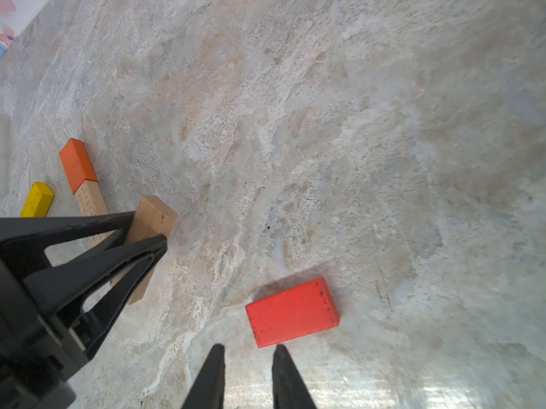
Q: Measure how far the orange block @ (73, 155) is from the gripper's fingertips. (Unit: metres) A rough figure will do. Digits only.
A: 0.31
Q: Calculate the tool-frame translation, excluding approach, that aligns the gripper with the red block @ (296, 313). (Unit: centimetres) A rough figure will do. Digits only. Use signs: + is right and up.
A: [+3, -4]
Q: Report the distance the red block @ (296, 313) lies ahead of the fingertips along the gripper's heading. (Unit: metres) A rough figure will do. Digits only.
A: 0.06
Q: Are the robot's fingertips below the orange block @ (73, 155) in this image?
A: yes
